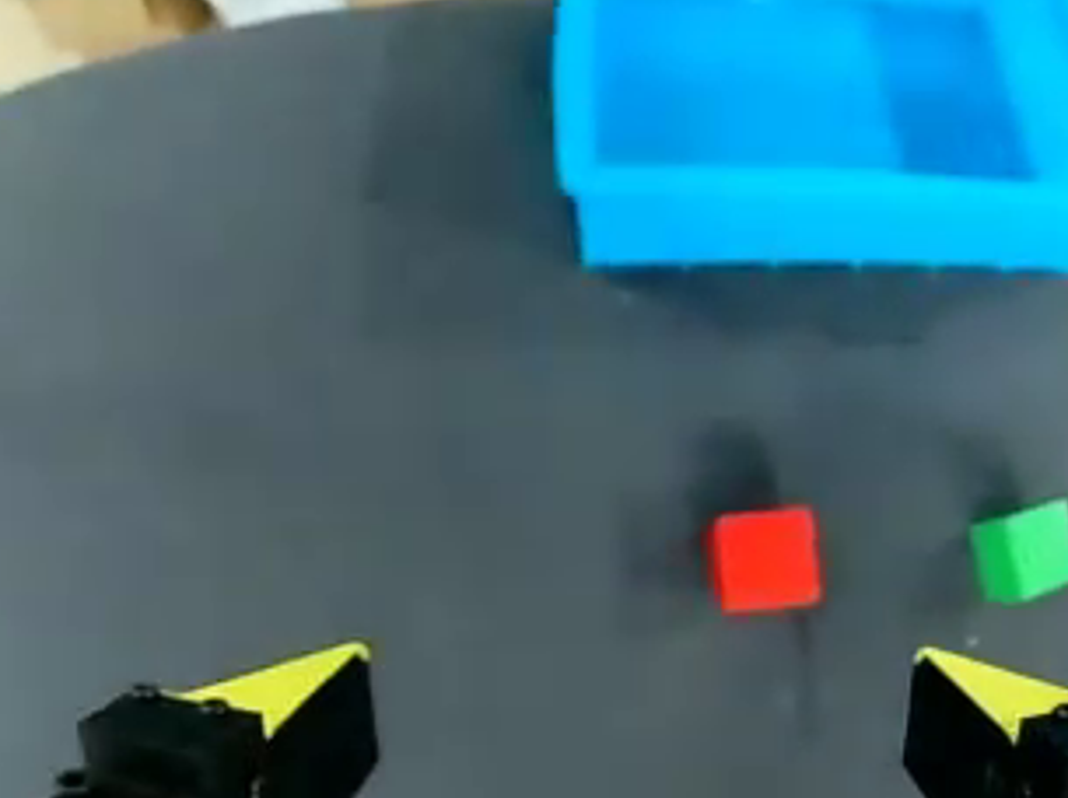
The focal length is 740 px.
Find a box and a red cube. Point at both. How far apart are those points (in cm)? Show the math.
Box: at (838, 183), depth ≈ 21.9 cm
Red cube: at (768, 554), depth ≈ 22.9 cm
Gap in the image plane ≈ 11.9 cm
Depth gap = 22.9 - 21.9 = 1.0 cm
Total distance = √(gap in the image plane² + depth gap²) = √(11.9² + 1.0²) = 11.9 cm
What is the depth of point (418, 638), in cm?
24.0
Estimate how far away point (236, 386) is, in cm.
25.9
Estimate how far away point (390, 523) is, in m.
0.250
